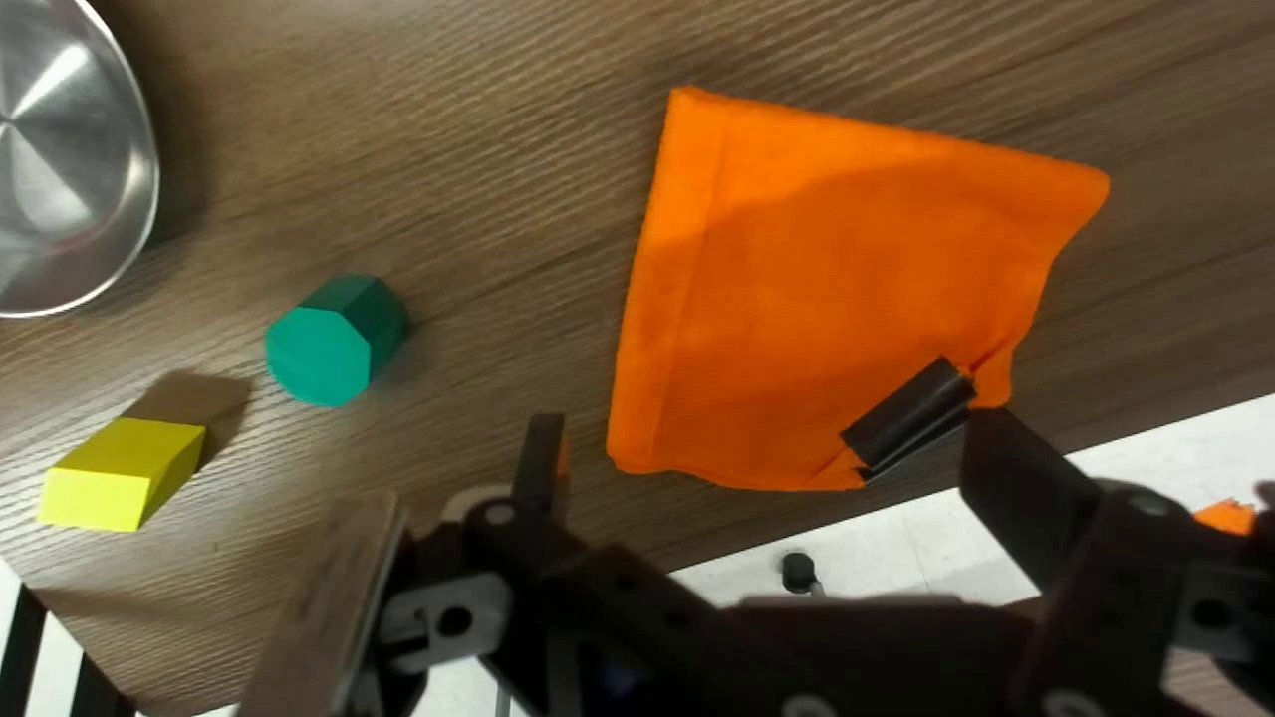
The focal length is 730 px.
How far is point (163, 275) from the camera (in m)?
0.301
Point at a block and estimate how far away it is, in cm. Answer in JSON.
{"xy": [121, 474], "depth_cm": 28.2}
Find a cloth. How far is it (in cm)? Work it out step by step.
Pixel: (827, 300)
Edge pixels: (631, 275), (1016, 348)
Size in the image = √((1016 − 631)² + (348 − 275)²) = 392 px
Real size ≈ 16.3 cm
Depth = focal length × real size ÷ size in the image = 730 × 16.3 ÷ 392 = 30.4 cm
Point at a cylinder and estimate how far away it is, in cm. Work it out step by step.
Pixel: (330, 350)
Edge pixels: (282, 388), (394, 292)
Size in the image = √((394 − 282)² + (388 − 292)²) = 148 px
Real size ≈ 5.7 cm
Depth = focal length × real size ÷ size in the image = 730 × 5.7 ÷ 148 = 28.1 cm
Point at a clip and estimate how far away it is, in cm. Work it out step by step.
Pixel: (911, 413)
Edge pixels: (860, 460), (968, 378)
Size in the image = √((968 − 860)² + (460 − 378)²) = 136 px
Real size ≈ 5.6 cm
Depth = focal length × real size ÷ size in the image = 730 × 5.6 ÷ 136 = 30.1 cm
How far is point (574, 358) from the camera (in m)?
0.313
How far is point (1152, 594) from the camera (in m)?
0.089
